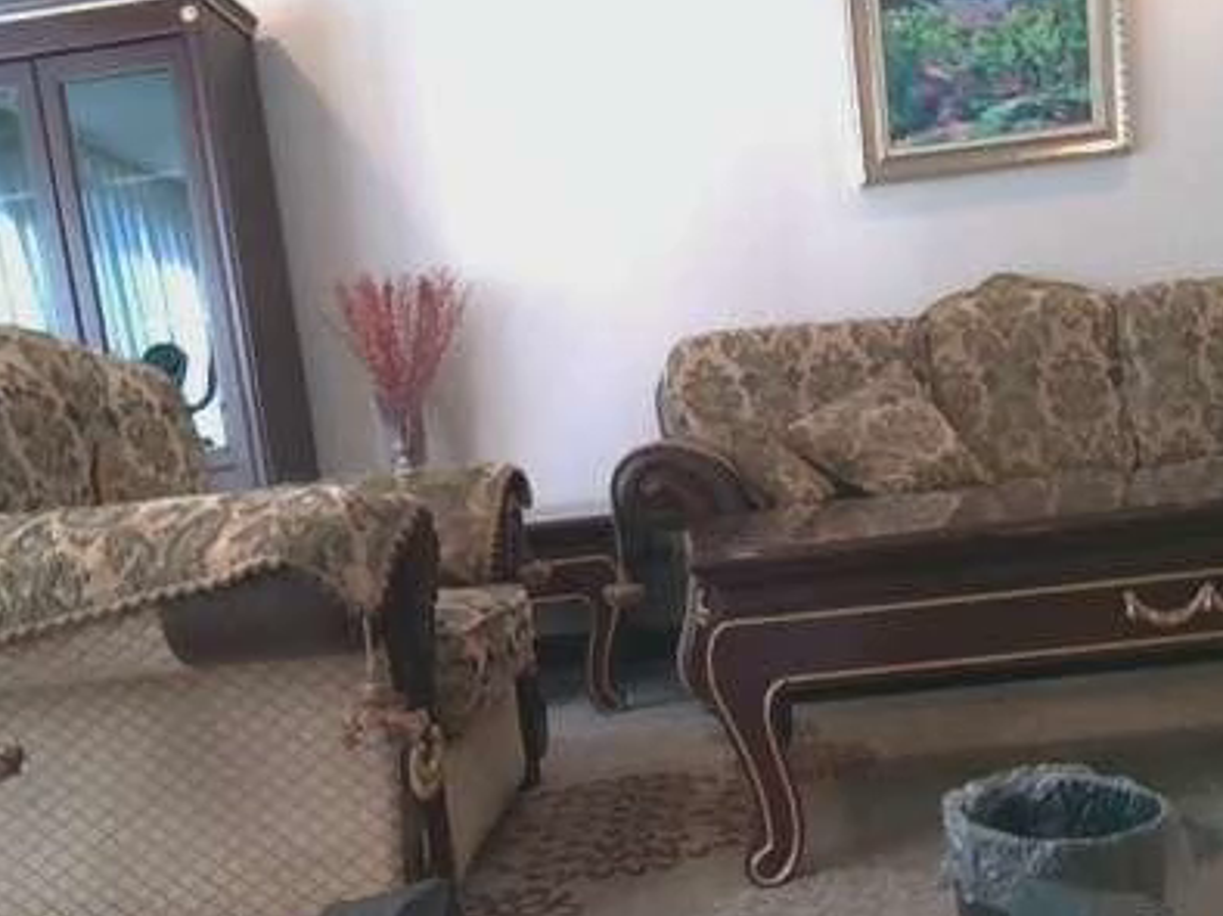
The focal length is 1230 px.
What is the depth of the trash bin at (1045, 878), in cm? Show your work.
Actual size ≈ 21.3 cm
Opposite edges: (957, 893), (1175, 857)
Size in the image = sqrt((1175 - 957)^2 + (893 - 857)^2) = 221 px
Distance from the camera = focal length * actual size / size in the image = 1230 * 21.3 / 221 = 118.5 cm
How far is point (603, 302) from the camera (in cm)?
374.3
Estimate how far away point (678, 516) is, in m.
2.91
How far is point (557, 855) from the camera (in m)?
2.07
